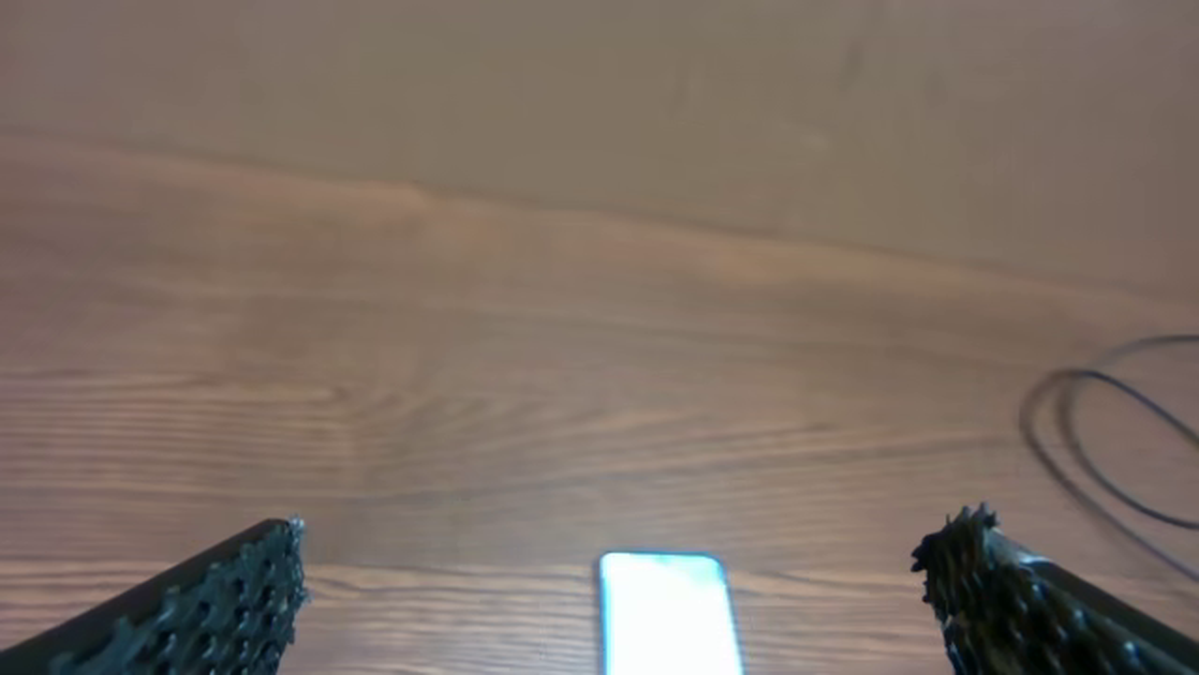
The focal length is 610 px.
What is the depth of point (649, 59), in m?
0.53
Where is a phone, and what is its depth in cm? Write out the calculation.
Position in the image: (664, 589)
Opposite edges: (602, 613), (731, 613)
Size in the image = 731 - 602 = 129 px
Real size ≈ 7.8 cm
Depth = focal length · real size / size in the image = 610 · 7.8 / 129 = 36.9 cm
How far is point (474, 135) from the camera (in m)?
0.56
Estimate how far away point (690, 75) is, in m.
0.54
